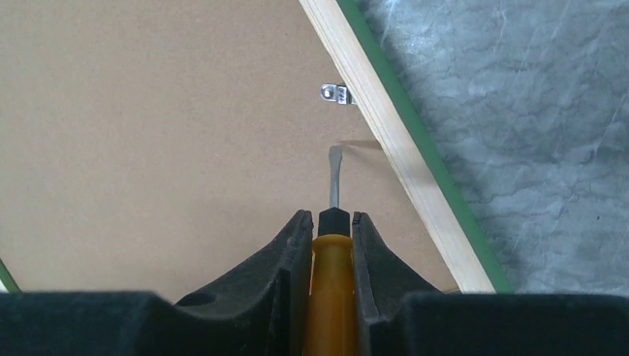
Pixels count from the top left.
depth of pixel (420,131)
1. 103 millimetres
2. 187 millimetres
Answer: 2
How far is pixel (207,269) from me, looking through this camera?
1. 279 millimetres
2. 150 millimetres
Answer: 1
Quick one: depth of pixel (330,321)?
1. 102 millimetres
2. 177 millimetres
Answer: 1
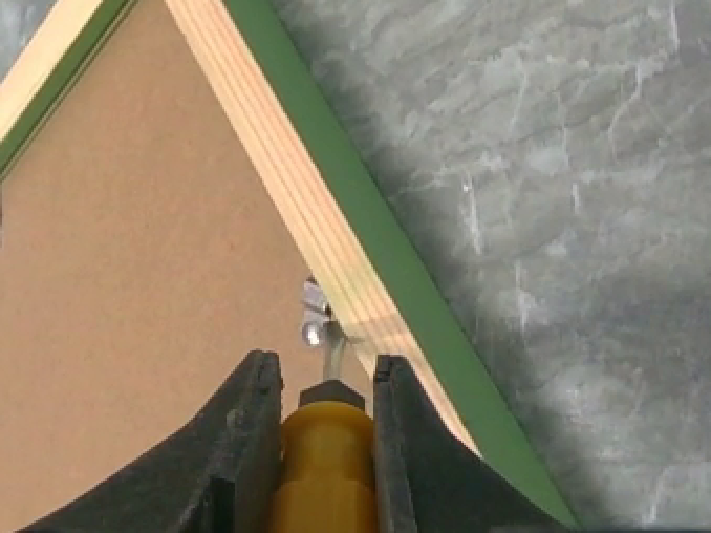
depth of pixel (391,55)
1. 82 millimetres
2. 347 millimetres
3. 133 millimetres
4. 215 millimetres
Answer: 4
How far is pixel (456,443) from me, looking through this camera?
1. 144 millimetres
2. 51 millimetres
3. 72 millimetres
4. 102 millimetres
Answer: 4
Quick one: depth of pixel (196,244)?
1. 242 millimetres
2. 172 millimetres
Answer: 1
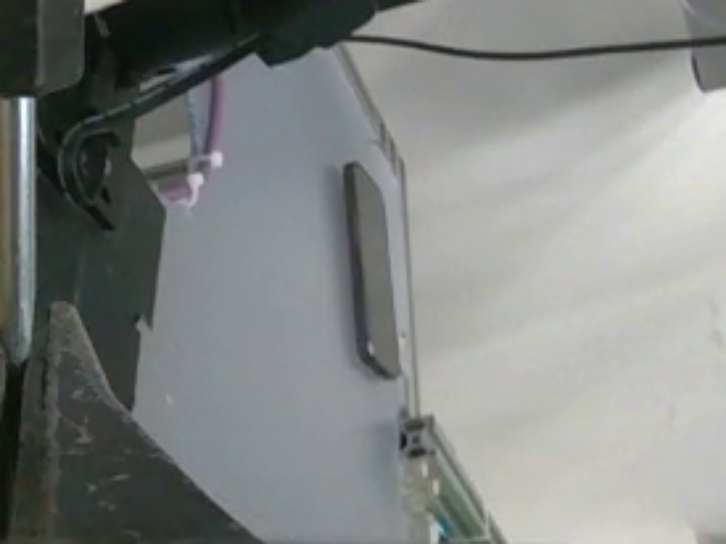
depth of pixel (611,93)
1. 1221 millimetres
2. 1846 millimetres
3. 2789 millimetres
Answer: 1
How far is pixel (151,307) from me, looking through this camera?
1. 1020 millimetres
2. 486 millimetres
Answer: 2
Quick one: depth of pixel (75,474)?
1. 157 millimetres
2. 86 millimetres
Answer: 2
